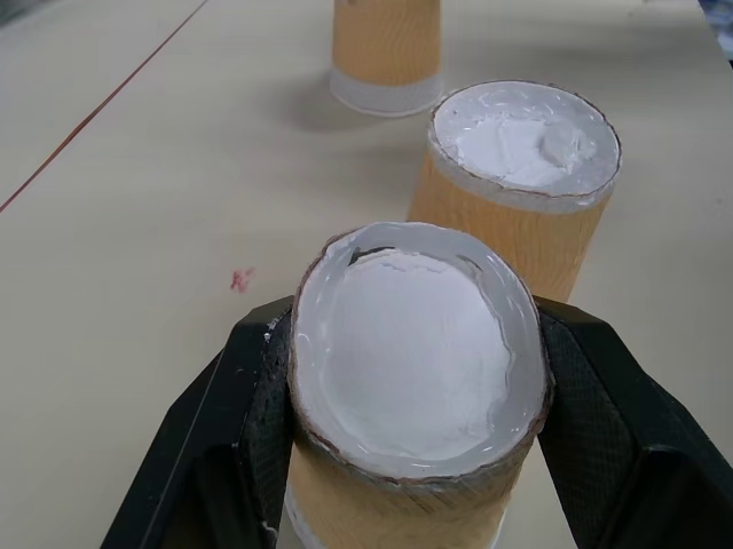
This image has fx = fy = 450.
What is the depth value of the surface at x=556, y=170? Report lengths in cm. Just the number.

11.9

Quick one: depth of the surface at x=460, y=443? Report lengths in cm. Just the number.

7.3

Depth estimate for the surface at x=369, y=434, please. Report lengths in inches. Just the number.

2.9

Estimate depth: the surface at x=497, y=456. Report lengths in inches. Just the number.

2.8

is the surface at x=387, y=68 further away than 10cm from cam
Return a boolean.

True

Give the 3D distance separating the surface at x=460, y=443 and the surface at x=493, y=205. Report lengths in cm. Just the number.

6.4

